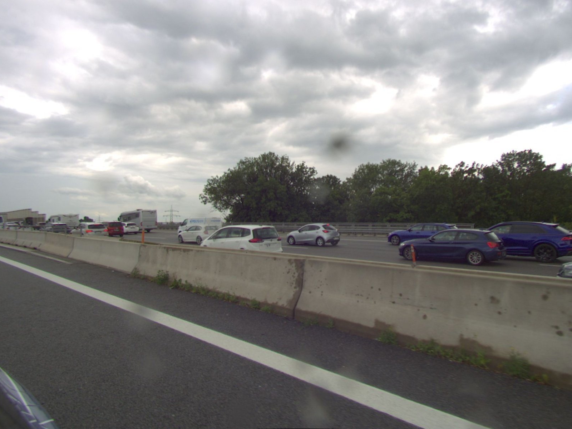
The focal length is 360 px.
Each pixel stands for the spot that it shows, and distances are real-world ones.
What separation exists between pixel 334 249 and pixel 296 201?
5887 centimetres

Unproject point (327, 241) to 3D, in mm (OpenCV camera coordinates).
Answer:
(2669, 1698, 22760)

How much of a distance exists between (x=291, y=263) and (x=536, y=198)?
264 ft

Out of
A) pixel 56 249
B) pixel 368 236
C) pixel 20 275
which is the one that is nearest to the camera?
pixel 20 275

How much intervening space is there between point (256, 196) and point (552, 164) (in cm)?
6216

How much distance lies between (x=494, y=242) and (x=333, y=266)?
738 centimetres

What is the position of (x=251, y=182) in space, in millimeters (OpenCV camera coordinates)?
(-7730, -6880, 80181)

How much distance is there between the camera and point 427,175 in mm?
69766

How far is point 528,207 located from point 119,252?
80.8m

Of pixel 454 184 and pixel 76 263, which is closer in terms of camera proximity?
pixel 76 263

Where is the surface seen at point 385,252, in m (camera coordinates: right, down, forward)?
(5.39, 1.99, 19.16)

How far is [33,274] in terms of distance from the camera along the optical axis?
983 centimetres

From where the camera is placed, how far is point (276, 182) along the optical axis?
248 feet

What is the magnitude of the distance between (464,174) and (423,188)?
7.87 meters

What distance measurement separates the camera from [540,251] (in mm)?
14364

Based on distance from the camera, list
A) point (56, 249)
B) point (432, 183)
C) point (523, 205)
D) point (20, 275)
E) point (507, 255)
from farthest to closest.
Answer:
point (523, 205), point (432, 183), point (56, 249), point (507, 255), point (20, 275)

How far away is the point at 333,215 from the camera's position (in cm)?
7936

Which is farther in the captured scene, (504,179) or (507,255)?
(504,179)

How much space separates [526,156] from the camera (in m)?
71.1

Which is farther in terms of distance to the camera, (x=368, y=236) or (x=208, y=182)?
(x=208, y=182)

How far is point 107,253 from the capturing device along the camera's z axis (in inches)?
443

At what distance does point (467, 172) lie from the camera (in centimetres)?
6828

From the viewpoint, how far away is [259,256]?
11.9 meters
